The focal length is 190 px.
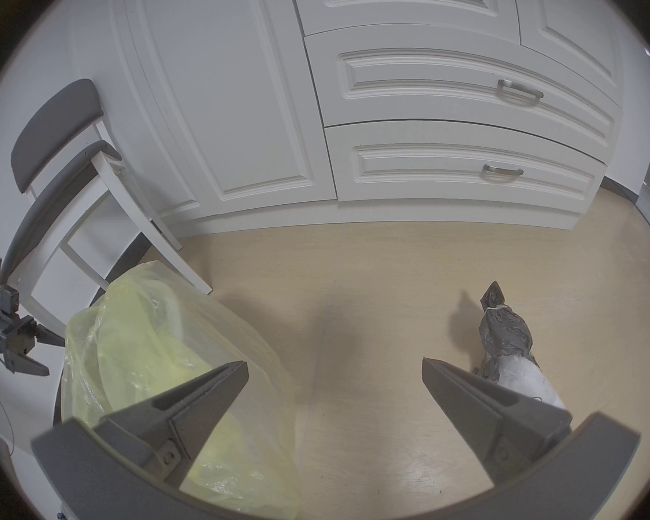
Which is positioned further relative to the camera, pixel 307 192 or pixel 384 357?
pixel 307 192

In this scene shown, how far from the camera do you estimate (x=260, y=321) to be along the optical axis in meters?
0.38

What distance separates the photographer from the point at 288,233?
1.865 feet

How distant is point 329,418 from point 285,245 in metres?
0.42

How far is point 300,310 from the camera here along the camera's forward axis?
15.09 inches

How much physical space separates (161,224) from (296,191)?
0.55 meters

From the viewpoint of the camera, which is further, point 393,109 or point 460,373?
point 393,109

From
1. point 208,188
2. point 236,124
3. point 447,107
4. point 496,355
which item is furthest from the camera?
point 208,188

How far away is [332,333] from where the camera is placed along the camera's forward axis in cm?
33.5

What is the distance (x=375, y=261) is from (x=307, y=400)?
31.3 cm

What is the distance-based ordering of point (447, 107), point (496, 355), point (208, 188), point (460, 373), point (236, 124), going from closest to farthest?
point (460, 373)
point (496, 355)
point (447, 107)
point (236, 124)
point (208, 188)

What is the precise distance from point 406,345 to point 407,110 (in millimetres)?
426

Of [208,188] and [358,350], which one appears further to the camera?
[208,188]

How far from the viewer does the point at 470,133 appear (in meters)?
0.28

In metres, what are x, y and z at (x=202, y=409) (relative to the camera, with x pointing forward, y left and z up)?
(0.051, 0.046, -0.055)

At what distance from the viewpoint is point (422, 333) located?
29.4 centimetres

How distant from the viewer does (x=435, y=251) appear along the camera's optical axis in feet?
1.34

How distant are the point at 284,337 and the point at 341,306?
0.13 meters

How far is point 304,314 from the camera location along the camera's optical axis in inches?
14.77

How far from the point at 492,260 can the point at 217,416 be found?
0.53 metres

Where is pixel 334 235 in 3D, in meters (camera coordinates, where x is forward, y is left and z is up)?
(0.515, -0.025, 0.065)

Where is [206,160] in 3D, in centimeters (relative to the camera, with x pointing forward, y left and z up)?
(43.4, 32.1, 27.0)

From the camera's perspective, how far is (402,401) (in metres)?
0.23
